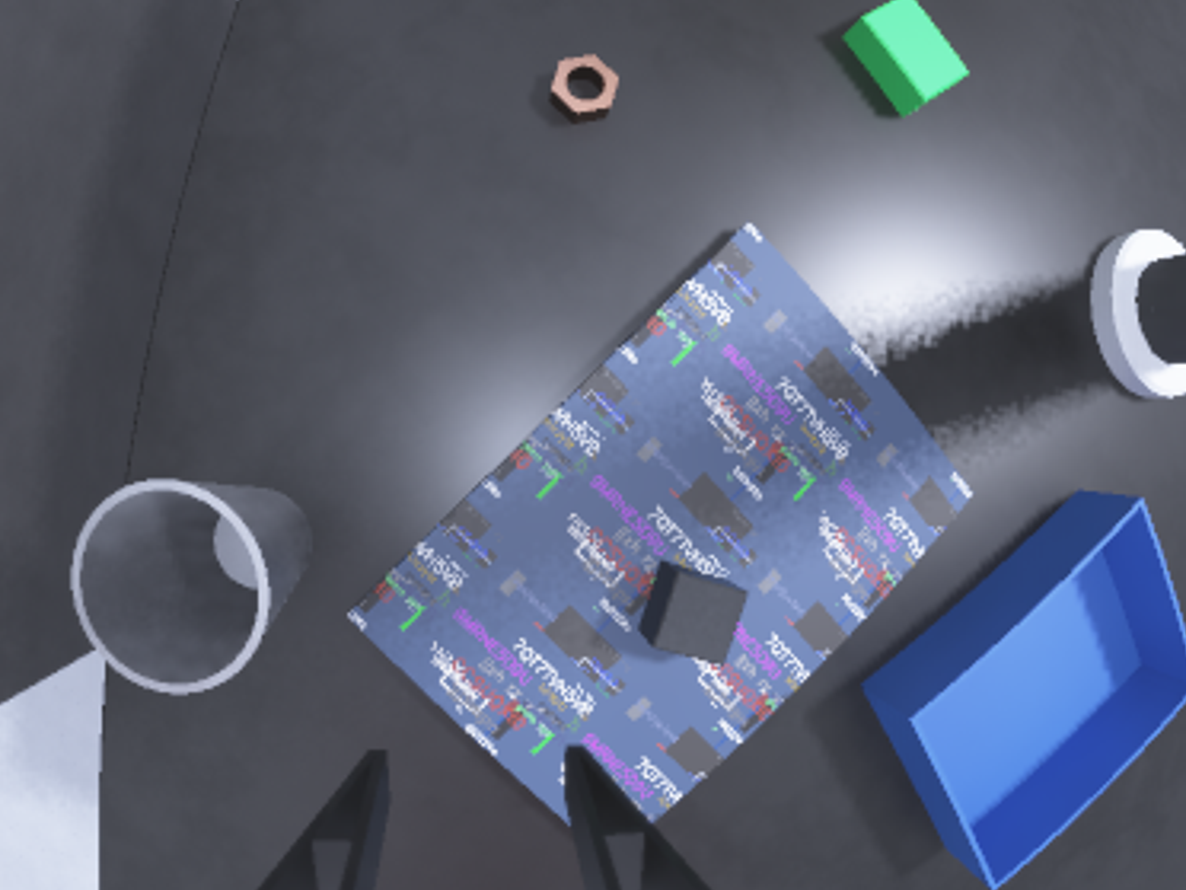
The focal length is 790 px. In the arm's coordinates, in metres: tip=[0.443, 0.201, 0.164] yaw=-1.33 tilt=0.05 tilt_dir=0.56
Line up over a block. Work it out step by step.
Block: pixel (693, 614)
Going straight down, the gripper lands at: (479, 571)
Error right in the picture ~ 0.079 m
Error up in the picture ~ -0.013 m
Picture right, in the arm's axes = (cos(yaw), sin(yaw)) = (cos(-1.33), sin(-1.33)) = (0.238, -0.971)
Picture up, in the arm's axes = (-sin(yaw), cos(yaw)) = (0.971, 0.238)
Move = error right * picture right + error up * picture up = 0.079 * (0.238, -0.971) + (-0.013) * (0.971, 0.238) = (0.006, -0.080) m
Target = tip + move = (0.443, 0.201) + (0.006, -0.080) = (0.449, 0.121) m
Distance to move = sqrt(0.006**2 + (-0.080)**2) = 0.080 m
Lined up before the move (within 0.02 m)? 0.080 >= 0.02, so no
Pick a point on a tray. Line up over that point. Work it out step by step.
Tray: pixel (1040, 684)
Going straight down, the gripper lands at: (479, 571)
Error right in the picture ~ 0.288 m
Error up in the picture ~ -0.074 m
Picture right, in the arm's axes = (cos(yaw), sin(yaw)) = (cos(-1.33), sin(-1.33)) = (0.238, -0.971)
Picture up, in the arm's axes = (-sin(yaw), cos(yaw)) = (0.971, 0.238)
Move = error right * picture right + error up * picture up = 0.288 * (0.238, -0.971) + (-0.074) * (0.971, 0.238) = (-0.003, -0.297) m
Target = tip + move = (0.443, 0.201) + (-0.003, -0.297) = (0.440, -0.096) m
Distance to move = sqrt((-0.003)**2 + (-0.297)**2) = 0.297 m
Lined up before the move (within 0.02 m)? 0.297 >= 0.02, so no
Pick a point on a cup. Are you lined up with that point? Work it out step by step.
Cup: pixel (186, 578)
Going straight down, the gripper lands at: (479, 571)
Error right in the picture ~ -0.113 m
Error up in the picture ~ 0.001 m
Picture right, in the arm's axes = (cos(yaw), sin(yaw)) = (cos(-1.33), sin(-1.33)) = (0.238, -0.971)
Picture up, in the arm's axes = (-sin(yaw), cos(yaw)) = (0.971, 0.238)
Move = error right * picture right + error up * picture up = -0.113 * (0.238, -0.971) + 0.001 * (0.971, 0.238) = (-0.026, 0.110) m
Target = tip + move = (0.443, 0.201) + (-0.026, 0.110) = (0.417, 0.311) m
Distance to move = sqrt((-0.026)**2 + 0.110**2) = 0.113 m
Lined up (within 0.02 m)? 0.113 >= 0.02, so no
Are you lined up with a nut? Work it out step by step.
Nut: pixel (585, 71)
Going straight down, the gripper lands at: (479, 571)
Error right in the picture ~ 0.050 m
Error up in the picture ~ 0.210 m
Picture right, in the arm's axes = (cos(yaw), sin(yaw)) = (cos(-1.33), sin(-1.33)) = (0.238, -0.971)
Picture up, in the arm's axes = (-sin(yaw), cos(yaw)) = (0.971, 0.238)
Move = error right * picture right + error up * picture up = 0.050 * (0.238, -0.971) + 0.210 * (0.971, 0.238) = (0.216, 0.001) m
Target = tip + move = (0.443, 0.201) + (0.216, 0.001) = (0.659, 0.202) m
Distance to move = sqrt(0.216**2 + 0.001**2) = 0.216 m
Lined up (within 0.02 m)? 0.216 >= 0.02, so no
